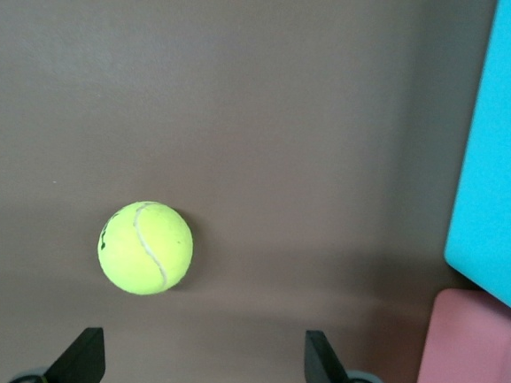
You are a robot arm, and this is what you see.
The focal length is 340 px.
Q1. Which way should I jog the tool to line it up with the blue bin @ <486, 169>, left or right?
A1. right

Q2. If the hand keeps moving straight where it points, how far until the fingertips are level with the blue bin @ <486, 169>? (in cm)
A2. ~8.1 cm

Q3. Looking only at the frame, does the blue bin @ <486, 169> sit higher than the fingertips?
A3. yes

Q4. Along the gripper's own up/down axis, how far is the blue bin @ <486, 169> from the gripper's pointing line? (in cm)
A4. up by 8.2 cm

